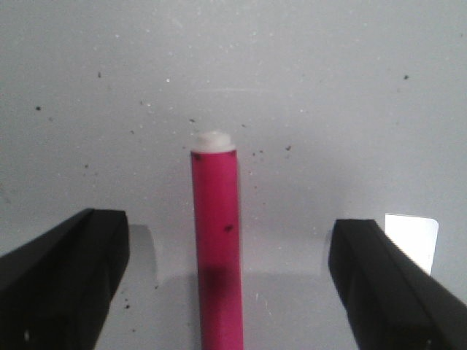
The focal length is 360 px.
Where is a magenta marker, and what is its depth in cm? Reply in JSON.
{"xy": [214, 152], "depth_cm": 11.8}
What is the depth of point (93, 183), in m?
0.133
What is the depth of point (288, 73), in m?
0.126
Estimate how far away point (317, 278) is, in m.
0.133
